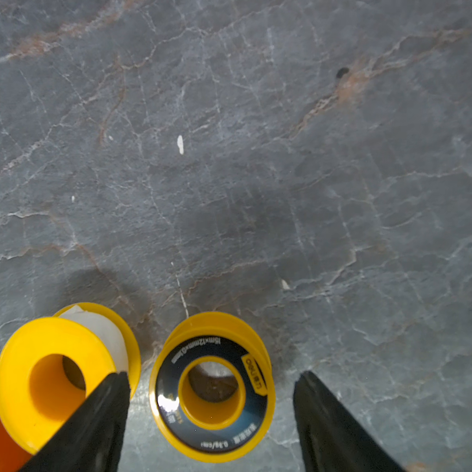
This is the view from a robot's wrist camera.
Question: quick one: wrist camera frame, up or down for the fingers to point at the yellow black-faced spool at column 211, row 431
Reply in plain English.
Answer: Looks like down.

